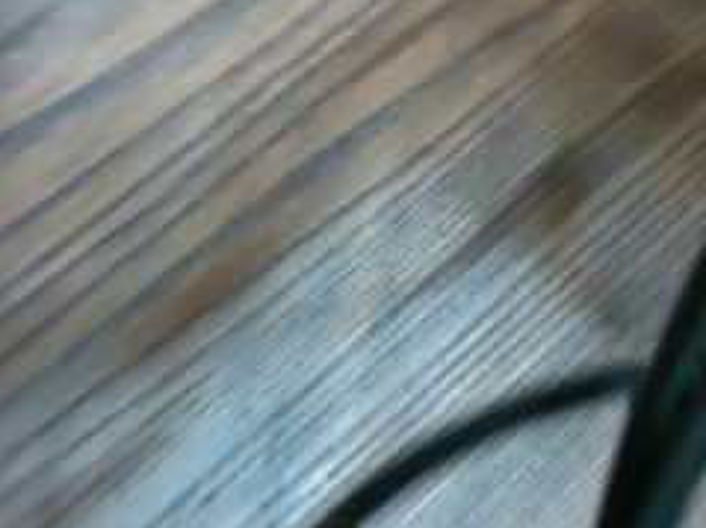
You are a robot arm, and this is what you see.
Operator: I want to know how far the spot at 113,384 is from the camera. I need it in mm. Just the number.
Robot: 169
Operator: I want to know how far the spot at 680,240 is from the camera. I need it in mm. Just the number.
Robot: 212
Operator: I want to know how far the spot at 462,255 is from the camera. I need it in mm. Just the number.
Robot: 189
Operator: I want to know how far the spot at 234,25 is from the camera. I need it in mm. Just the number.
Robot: 156
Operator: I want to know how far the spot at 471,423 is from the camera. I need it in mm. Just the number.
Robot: 204
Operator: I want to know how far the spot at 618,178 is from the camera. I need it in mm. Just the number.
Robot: 198
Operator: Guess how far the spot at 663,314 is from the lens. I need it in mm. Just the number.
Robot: 217
